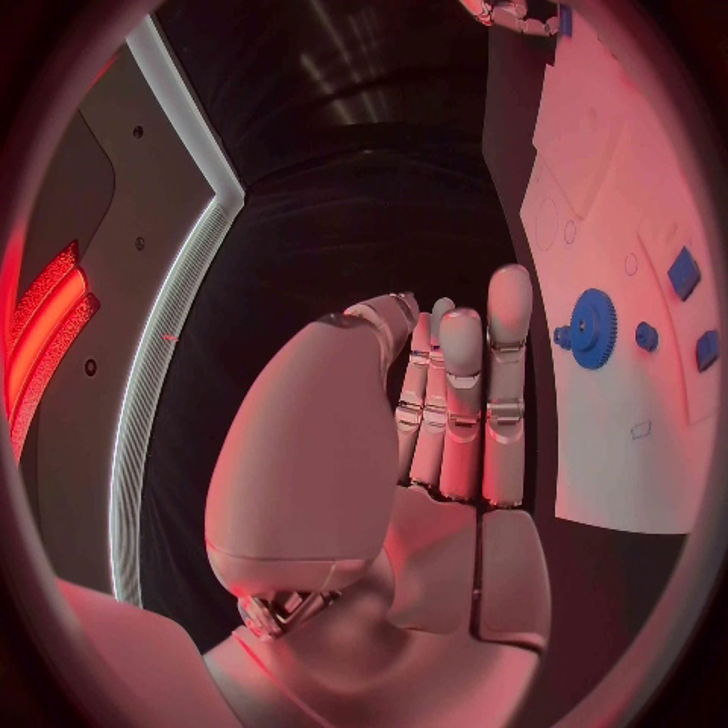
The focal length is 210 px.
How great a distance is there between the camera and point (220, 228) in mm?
1194

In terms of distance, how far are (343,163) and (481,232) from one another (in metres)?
0.938

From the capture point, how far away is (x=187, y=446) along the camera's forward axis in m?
0.781

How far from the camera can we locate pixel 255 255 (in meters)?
1.026

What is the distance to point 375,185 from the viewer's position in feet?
3.044

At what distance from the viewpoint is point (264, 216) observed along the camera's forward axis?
1141 millimetres

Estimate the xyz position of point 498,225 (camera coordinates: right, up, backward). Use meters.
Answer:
(0.542, 0.466, -0.689)

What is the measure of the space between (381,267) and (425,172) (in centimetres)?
56.0

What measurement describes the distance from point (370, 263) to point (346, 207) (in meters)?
0.366

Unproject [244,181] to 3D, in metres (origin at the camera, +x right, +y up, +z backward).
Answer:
(-1.019, 1.225, -1.287)

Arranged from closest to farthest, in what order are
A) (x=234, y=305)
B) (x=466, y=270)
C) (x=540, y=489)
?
1. (x=540, y=489)
2. (x=466, y=270)
3. (x=234, y=305)

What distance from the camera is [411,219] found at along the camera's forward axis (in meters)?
0.801

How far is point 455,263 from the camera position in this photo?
69.2 centimetres

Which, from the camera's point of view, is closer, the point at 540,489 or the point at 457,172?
the point at 540,489

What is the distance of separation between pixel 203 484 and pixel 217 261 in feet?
3.743

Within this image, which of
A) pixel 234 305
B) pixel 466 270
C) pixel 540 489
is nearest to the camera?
pixel 540 489

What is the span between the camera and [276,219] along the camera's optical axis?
108.1cm

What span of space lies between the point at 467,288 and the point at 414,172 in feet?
2.121

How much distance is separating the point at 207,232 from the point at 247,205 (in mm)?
367

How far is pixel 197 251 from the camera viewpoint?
1.074 meters

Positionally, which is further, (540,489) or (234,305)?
(234,305)

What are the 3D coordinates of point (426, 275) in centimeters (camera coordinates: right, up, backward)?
(21.4, 26.1, -70.9)

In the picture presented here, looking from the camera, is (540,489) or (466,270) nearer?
(540,489)
